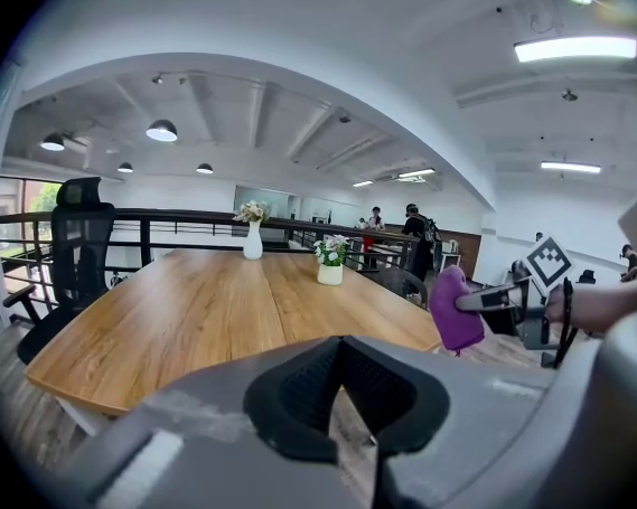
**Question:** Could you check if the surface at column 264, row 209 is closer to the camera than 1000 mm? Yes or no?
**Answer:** yes

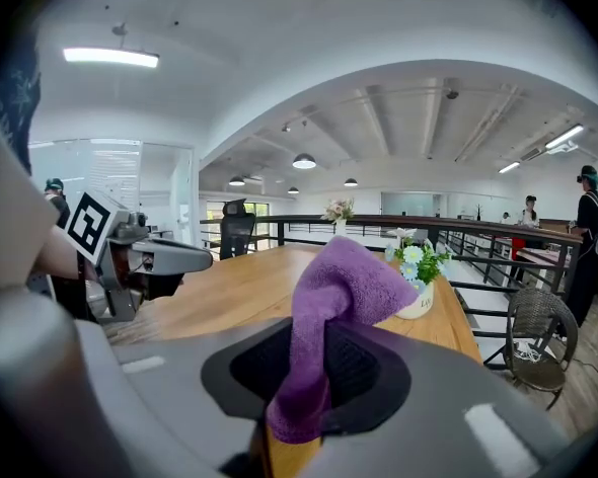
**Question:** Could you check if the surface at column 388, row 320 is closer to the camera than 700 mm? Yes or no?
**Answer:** yes

